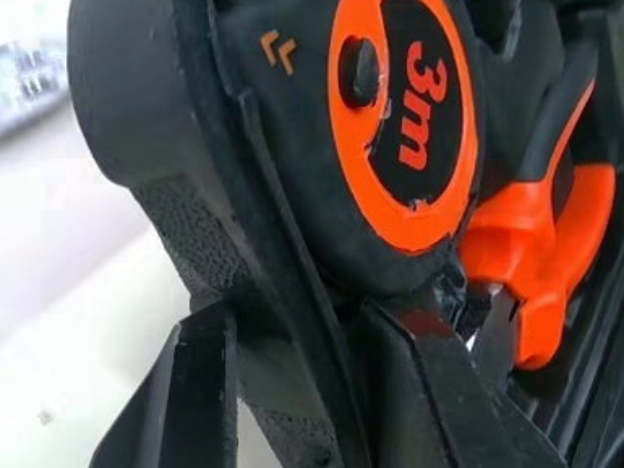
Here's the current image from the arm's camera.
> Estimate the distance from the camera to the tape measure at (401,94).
0.100 m
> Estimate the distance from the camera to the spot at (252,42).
0.077 m
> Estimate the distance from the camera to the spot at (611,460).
0.153 m
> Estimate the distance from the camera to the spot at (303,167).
0.082 m
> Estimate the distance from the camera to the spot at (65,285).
0.268 m
